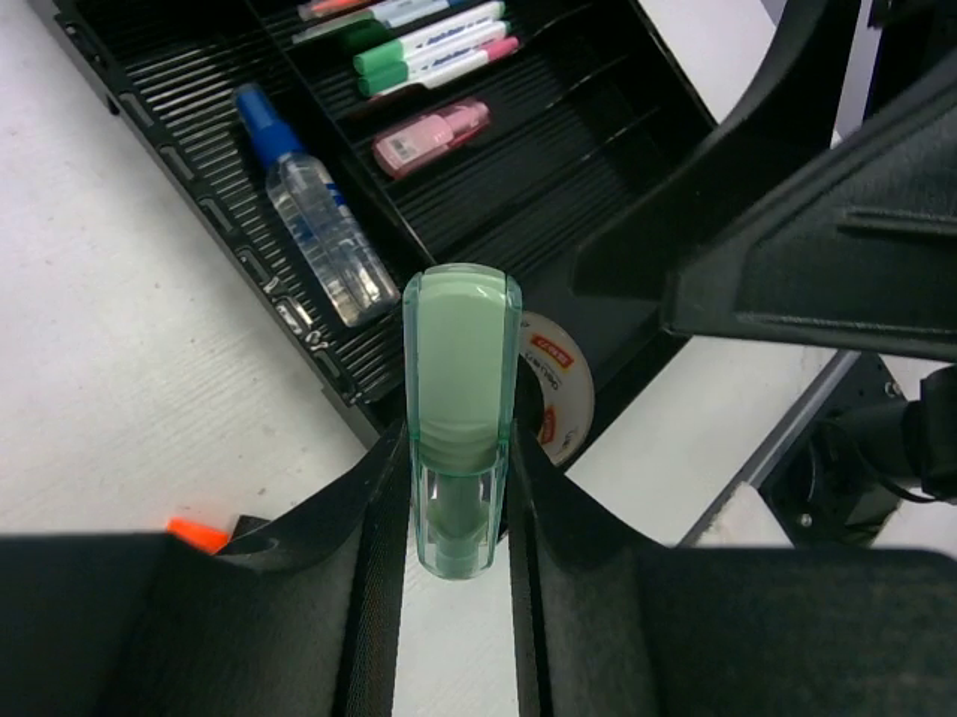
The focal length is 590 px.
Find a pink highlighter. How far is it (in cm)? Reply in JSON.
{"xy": [410, 145], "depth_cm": 33.3}
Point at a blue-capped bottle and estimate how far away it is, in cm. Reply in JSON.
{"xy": [350, 272], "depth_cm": 29.1}
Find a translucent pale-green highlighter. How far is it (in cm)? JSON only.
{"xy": [459, 306], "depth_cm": 12.6}
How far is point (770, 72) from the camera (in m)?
0.168
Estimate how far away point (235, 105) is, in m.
0.293
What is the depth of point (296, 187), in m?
0.286
